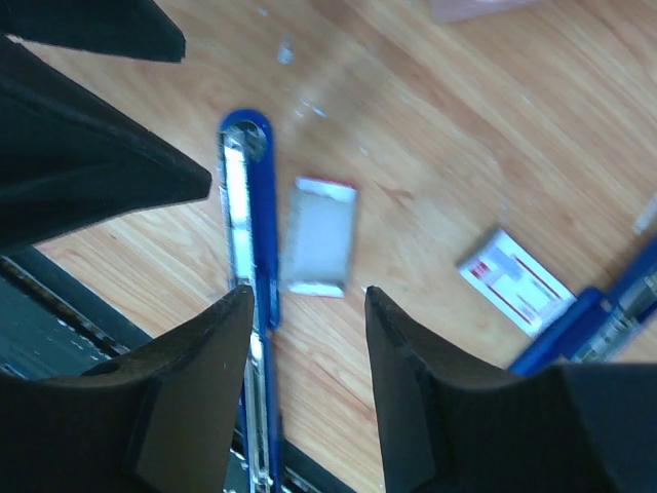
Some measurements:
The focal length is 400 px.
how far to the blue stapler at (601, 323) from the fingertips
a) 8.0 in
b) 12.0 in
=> a) 8.0 in
